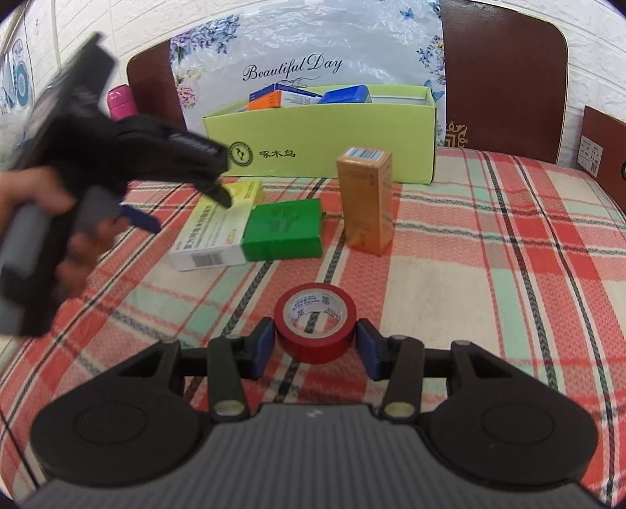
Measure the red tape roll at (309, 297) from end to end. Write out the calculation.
Physical span: about 3.6 cm
Edges: (275, 323), (355, 323)
Apparent span = 355 - 275 = 80 px
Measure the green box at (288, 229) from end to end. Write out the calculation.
Physical span: about 6.0 cm
Edges: (244, 232), (320, 227)
Apparent span = sqrt((320 - 244)^2 + (232 - 227)^2) = 76 px
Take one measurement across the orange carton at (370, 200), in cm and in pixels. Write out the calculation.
Physical span: about 3.5 cm
Edges: (341, 202), (391, 200)
Apparent span = sqrt((391 - 341)^2 + (202 - 200)^2) = 50 px
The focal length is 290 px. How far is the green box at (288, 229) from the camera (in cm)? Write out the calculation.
Depth = focal length * physical span / apparent span = 290 * 6.0 / 76 = 22.9 cm
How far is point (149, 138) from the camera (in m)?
0.142
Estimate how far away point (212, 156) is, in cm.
18.1
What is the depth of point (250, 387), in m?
0.143
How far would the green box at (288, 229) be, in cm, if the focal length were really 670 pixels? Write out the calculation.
Depth = focal length * physical span / apparent span = 670 * 6.0 / 76 = 52.9 cm
